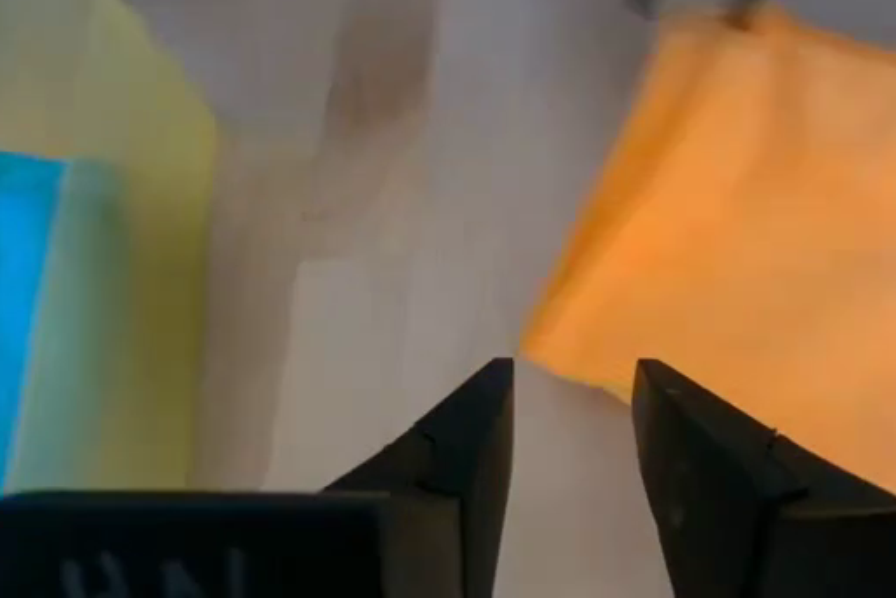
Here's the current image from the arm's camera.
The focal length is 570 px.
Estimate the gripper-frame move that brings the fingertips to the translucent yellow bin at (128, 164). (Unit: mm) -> 154 millimetres to the left, then 29 millimetres up, then 109 millimetres forward.
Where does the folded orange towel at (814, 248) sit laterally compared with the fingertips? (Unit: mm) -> 87 millimetres to the right.
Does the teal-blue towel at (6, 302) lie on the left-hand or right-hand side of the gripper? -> Left.
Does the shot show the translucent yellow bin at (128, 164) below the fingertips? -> No.
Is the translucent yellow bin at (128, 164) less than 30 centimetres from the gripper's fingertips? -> Yes.
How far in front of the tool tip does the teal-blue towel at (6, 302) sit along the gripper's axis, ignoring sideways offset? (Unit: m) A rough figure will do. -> 0.06 metres.
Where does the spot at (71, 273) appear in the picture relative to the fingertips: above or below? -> Above.
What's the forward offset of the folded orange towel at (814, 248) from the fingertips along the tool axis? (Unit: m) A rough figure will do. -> 0.09 metres.
